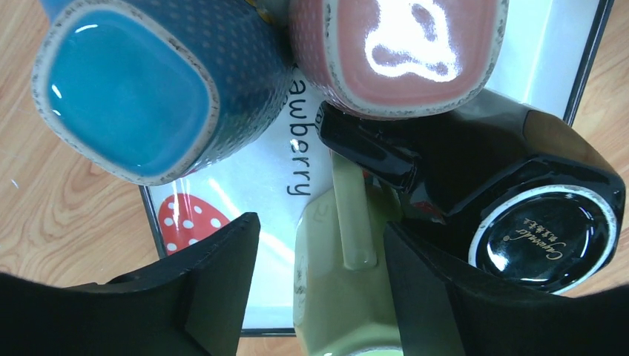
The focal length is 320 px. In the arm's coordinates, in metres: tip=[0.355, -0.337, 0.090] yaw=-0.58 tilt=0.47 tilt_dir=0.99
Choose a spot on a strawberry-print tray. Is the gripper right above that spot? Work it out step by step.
Strawberry-print tray: pixel (269, 179)
Spot straight below the gripper: (320, 167)
Offset right in the picture ≈ -0.035 m
Offset up in the picture ≈ -0.009 m
Picture right, in the arm's axes = (cos(yaw), sin(yaw)) = (cos(-0.58), sin(-0.58)) = (0.836, -0.548)
Picture up, in the arm's axes = (-sin(yaw), cos(yaw)) = (0.548, 0.836)
Move = offset right × picture right + offset up × picture up = -0.035 × (0.836, -0.548) + (-0.009) × (0.548, 0.836) = (-0.034, 0.012) m
Goal = tip + move = (0.355, -0.337) + (-0.034, 0.012) = (0.321, -0.325) m
Length of the move = √((-0.034)² + 0.012²) = 0.036 m
Lined up (within 0.02 m)? 0.036 ≥ 0.02, so no
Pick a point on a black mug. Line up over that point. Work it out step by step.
Black mug: pixel (509, 189)
Spot straight below the gripper: (320, 167)
Offset right in the picture ≈ 0.058 m
Offset up in the picture ≈ 0.036 m (as if seen from straight overhead; perspective puts the point's pixel below the landing spot)
Picture right, in the arm's axes = (cos(yaw), sin(yaw)) = (cos(-0.58), sin(-0.58)) = (0.836, -0.548)
Picture up, in the arm's axes = (-sin(yaw), cos(yaw)) = (0.548, 0.836)
Move = offset right × picture right + offset up × picture up = 0.058 × (0.836, -0.548) + 0.036 × (0.548, 0.836) = (0.068, -0.002) m
Goal = tip + move = (0.355, -0.337) + (0.068, -0.002) = (0.423, -0.339) m
Length of the move = √(0.068² + (-0.002)²) = 0.068 m
Lined up to begin with (within 0.02 m)? 0.068 ≥ 0.02, so no
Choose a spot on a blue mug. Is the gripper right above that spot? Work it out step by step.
Blue mug: pixel (162, 73)
Spot straight below the gripper: (320, 167)
Offset right in the picture ≈ -0.044 m
Offset up in the picture ≈ 0.068 m
Picture right, in the arm's axes = (cos(yaw), sin(yaw)) = (cos(-0.58), sin(-0.58)) = (0.836, -0.548)
Picture up, in the arm's axes = (-sin(yaw), cos(yaw)) = (0.548, 0.836)
Move = offset right × picture right + offset up × picture up = -0.044 × (0.836, -0.548) + 0.068 × (0.548, 0.836) = (0.000, 0.081) m
Goal = tip + move = (0.355, -0.337) + (0.000, 0.081) = (0.355, -0.256) m
Length of the move = √(0.000² + 0.081²) = 0.081 m
Lined up (within 0.02 m)? 0.081 ≥ 0.02, so no
